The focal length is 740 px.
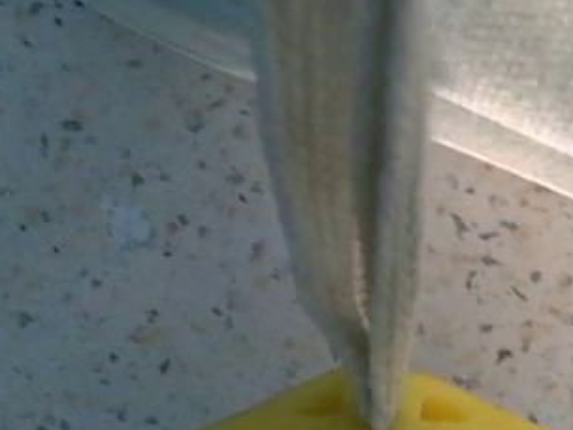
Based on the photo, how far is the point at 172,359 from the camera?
0.130 m

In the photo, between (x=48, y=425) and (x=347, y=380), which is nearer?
(x=347, y=380)

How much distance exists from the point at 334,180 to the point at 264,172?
0.020 meters

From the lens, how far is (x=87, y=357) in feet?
0.438

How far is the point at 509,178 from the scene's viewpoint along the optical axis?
111 millimetres

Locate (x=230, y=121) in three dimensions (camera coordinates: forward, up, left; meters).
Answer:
(0.122, 0.016, 0.009)

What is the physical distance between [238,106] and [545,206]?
52mm

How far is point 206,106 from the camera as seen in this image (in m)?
0.123

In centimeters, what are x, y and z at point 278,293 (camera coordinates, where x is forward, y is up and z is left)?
(12.3, -1.3, 0.1)

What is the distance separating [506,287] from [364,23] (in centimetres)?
4.7

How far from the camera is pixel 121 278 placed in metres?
0.130

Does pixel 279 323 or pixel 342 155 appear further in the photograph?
pixel 279 323

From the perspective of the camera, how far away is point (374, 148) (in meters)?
0.103

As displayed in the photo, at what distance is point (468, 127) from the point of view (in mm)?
110

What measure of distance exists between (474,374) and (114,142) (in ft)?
0.232

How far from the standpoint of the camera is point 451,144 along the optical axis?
113 millimetres

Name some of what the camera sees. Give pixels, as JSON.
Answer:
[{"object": "lace", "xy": [342, 72]}]
